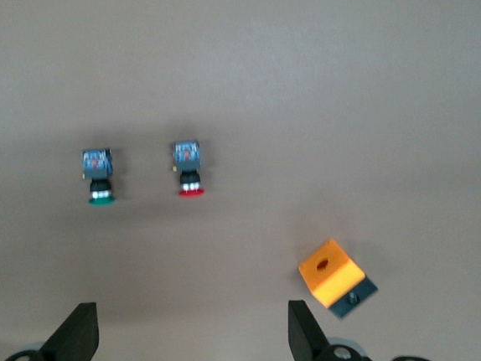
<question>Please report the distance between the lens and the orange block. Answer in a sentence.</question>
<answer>I'd say 45.6 cm.</answer>
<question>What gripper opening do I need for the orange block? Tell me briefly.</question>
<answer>7.1 cm wide.</answer>
